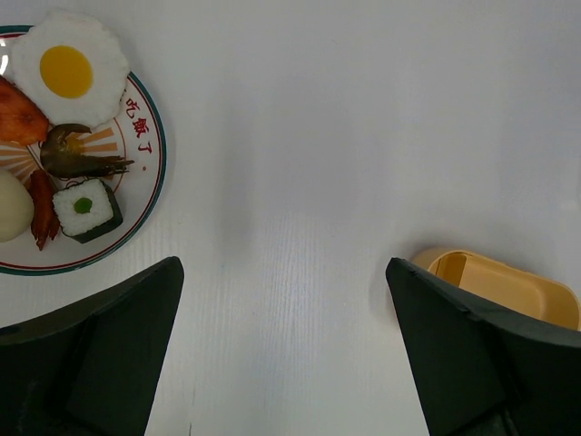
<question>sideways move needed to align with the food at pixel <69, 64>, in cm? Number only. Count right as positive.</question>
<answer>-18.0</answer>
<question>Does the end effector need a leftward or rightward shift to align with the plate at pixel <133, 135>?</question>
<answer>left</answer>
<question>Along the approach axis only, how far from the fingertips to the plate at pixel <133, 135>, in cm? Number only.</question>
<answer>17.5</answer>
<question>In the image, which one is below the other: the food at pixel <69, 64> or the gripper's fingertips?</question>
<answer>the gripper's fingertips</answer>
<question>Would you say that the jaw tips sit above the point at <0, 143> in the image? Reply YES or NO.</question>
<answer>NO</answer>
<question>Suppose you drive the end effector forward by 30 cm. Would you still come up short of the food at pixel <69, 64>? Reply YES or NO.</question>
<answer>NO</answer>
